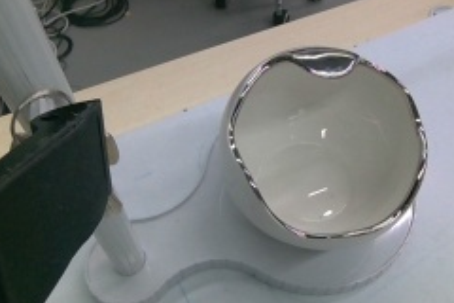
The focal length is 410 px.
To slide the bowl at (326,152) toward the centre of the photo, which side of it should I push, right or left?
Answer: Right.
A card covers exactly one half of the image, right or left. Which half must it be if the part of the bowl at (326,152) is hidden?
Answer: Right.
